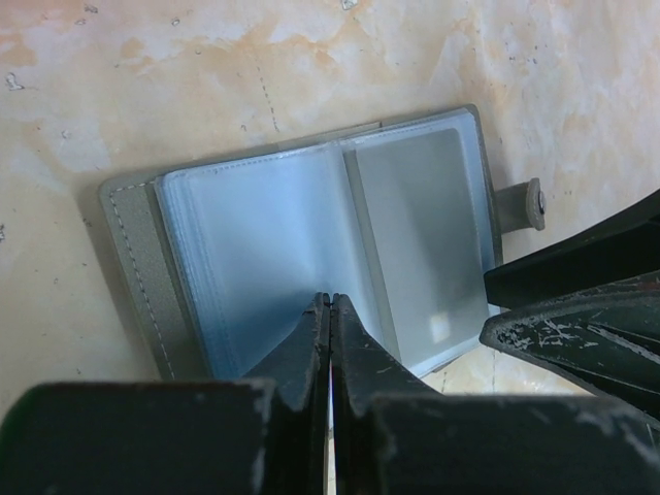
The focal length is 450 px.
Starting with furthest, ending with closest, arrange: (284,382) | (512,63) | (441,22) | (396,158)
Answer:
1. (512,63)
2. (441,22)
3. (396,158)
4. (284,382)

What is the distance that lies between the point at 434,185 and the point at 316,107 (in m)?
0.059

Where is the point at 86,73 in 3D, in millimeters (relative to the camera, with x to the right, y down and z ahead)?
(-65, -46, 118)

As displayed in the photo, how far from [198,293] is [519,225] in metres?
0.156

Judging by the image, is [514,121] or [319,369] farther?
[514,121]

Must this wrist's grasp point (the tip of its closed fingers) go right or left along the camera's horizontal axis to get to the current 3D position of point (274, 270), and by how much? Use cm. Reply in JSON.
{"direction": "left", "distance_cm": 1.8}

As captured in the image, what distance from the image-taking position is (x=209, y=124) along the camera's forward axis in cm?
13.7

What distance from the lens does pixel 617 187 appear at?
0.943 ft

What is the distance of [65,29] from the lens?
0.115 metres

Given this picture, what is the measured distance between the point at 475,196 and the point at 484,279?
37 mm

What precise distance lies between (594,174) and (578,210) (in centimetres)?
3.1

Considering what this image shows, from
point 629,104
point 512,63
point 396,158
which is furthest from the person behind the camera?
point 629,104

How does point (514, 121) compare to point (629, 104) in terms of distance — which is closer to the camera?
point (514, 121)

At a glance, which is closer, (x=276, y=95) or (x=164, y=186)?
(x=164, y=186)

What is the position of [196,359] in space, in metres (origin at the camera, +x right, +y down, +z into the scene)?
(-0.040, 0.033, 0.133)

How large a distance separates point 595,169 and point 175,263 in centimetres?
25.7

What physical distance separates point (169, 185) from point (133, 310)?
3.7cm

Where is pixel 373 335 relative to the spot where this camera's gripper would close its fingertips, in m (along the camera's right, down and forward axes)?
(0.016, 0.014, 0.018)

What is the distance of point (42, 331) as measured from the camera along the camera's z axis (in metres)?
0.112

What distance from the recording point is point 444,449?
0.030 metres

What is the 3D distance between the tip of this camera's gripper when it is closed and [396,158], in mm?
64

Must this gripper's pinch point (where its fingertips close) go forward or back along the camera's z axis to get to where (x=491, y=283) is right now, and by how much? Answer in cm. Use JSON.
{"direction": "forward", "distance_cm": 4.7}

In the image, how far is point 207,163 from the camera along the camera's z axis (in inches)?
5.36

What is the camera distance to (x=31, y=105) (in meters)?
0.111

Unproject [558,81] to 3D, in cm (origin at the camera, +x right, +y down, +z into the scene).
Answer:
(12.7, -9.2, 24.6)

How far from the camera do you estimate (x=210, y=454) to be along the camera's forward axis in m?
0.030

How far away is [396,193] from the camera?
0.172 meters
